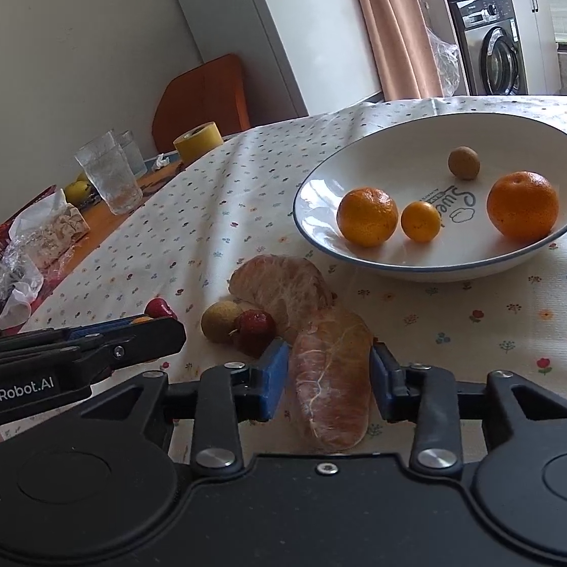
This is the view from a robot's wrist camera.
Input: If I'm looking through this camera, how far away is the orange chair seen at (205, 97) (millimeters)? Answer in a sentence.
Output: In this image, the depth of the orange chair seen at (205, 97) is roughly 1149 mm.
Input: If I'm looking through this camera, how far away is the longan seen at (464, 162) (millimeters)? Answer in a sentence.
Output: In this image, the depth of the longan seen at (464, 162) is roughly 268 mm.
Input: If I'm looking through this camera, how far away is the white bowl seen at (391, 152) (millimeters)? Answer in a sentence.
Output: In this image, the depth of the white bowl seen at (391, 152) is roughly 314 mm.
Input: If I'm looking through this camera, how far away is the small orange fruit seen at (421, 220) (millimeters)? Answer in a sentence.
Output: In this image, the depth of the small orange fruit seen at (421, 220) is roughly 223 mm.
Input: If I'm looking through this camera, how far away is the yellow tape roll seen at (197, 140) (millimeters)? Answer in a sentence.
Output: In this image, the depth of the yellow tape roll seen at (197, 140) is roughly 574 mm.
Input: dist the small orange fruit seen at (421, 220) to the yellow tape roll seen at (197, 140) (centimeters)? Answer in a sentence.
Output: Going straight from the small orange fruit seen at (421, 220) to the yellow tape roll seen at (197, 140) covers 47.5 cm.
